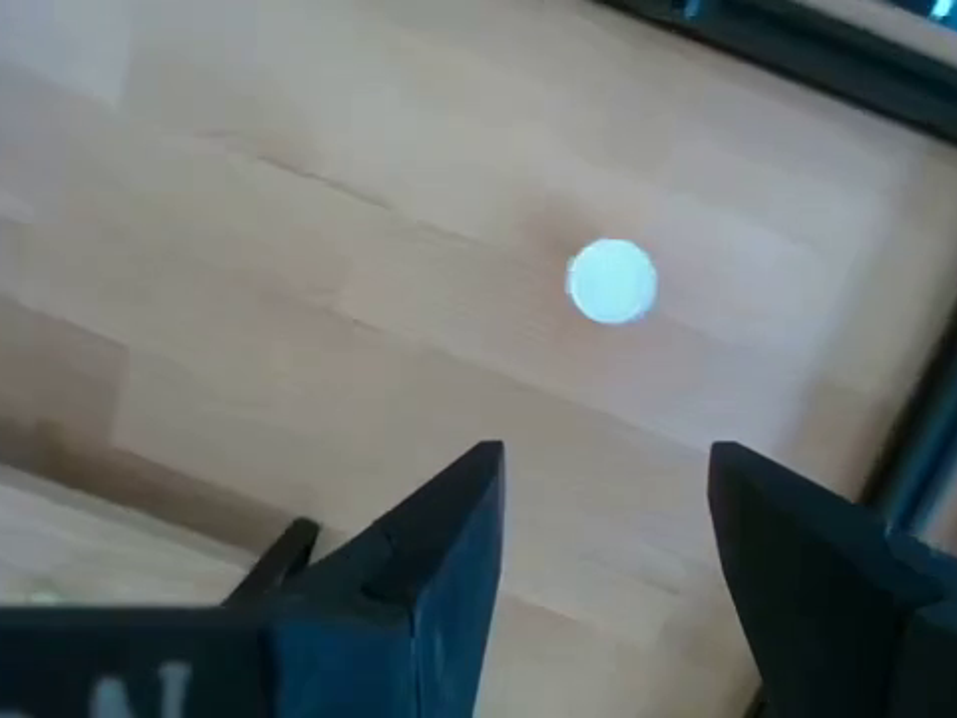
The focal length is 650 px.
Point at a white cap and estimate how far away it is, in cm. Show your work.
Location: (613, 278)
Edges: (582, 311), (643, 250)
Size in the image = √((643 − 582)² + (311 − 250)²) = 86 px
Physical size ≈ 2.7 cm
Depth = focal length × physical size / size in the image = 650 × 2.7 / 86 = 20.4 cm
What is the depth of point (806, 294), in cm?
26.2
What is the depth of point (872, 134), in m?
0.249
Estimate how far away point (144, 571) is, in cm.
24.9
